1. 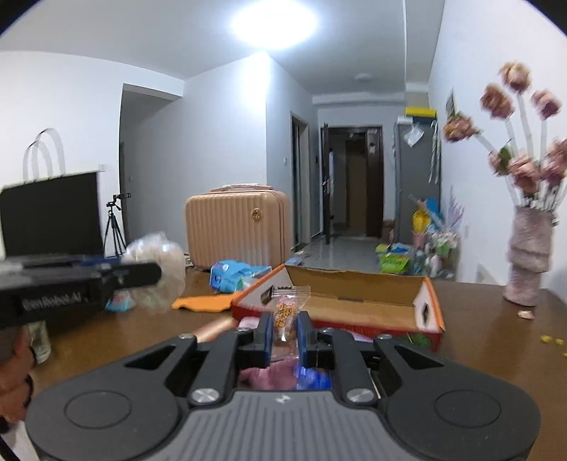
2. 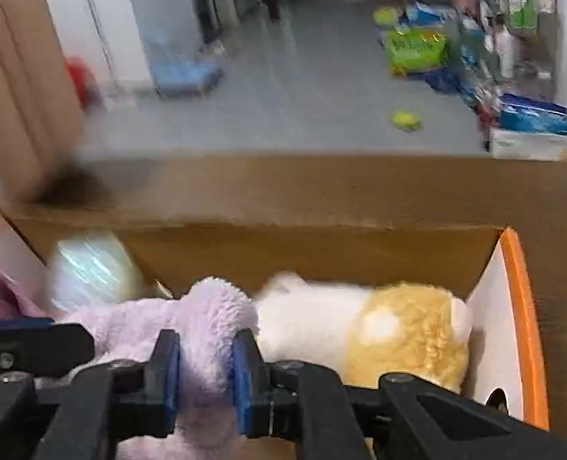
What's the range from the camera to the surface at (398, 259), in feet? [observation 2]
0.9 feet from the camera.
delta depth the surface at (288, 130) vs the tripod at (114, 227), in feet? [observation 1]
Around 3.6 feet deeper.
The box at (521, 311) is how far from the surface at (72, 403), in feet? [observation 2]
About 0.6 feet, straight-line.
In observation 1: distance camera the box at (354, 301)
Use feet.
About 1.8 feet.
